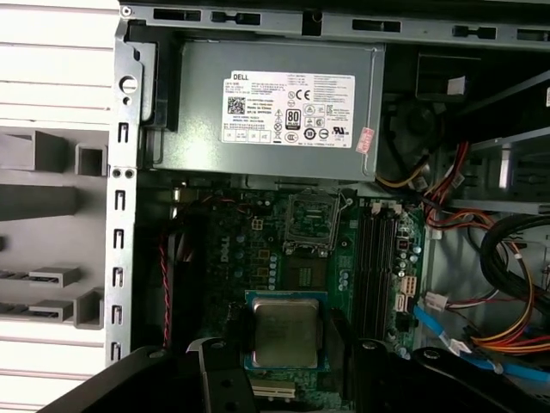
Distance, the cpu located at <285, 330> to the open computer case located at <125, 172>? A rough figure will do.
0.12 m.
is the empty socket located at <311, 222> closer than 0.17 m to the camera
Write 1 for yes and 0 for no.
0
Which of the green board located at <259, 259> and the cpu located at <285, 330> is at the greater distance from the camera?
The green board.
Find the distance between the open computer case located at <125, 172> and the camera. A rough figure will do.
0.19 m.
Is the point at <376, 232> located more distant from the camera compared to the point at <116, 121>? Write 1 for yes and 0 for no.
1
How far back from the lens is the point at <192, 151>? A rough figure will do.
0.20 m.
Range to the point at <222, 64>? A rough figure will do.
0.20 m.
